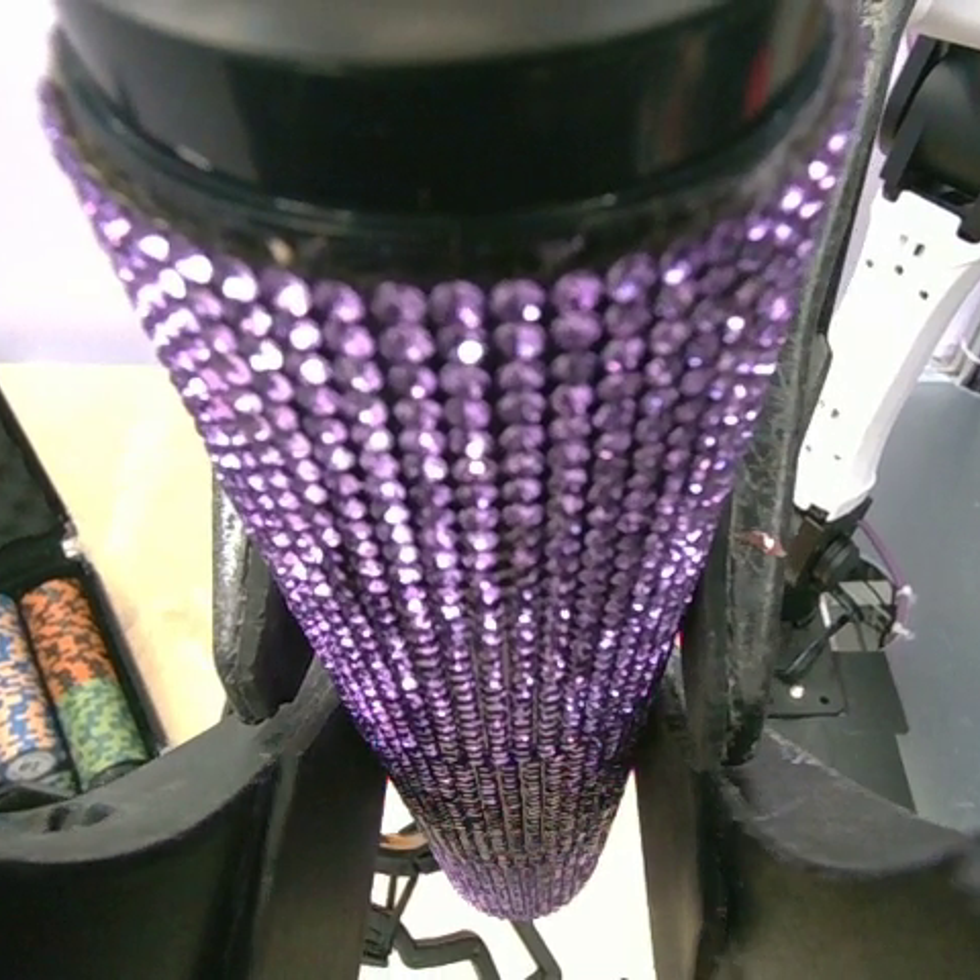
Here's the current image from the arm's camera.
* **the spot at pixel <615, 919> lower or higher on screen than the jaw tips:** lower
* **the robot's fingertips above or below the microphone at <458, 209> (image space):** below
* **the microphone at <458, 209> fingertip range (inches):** 4.4
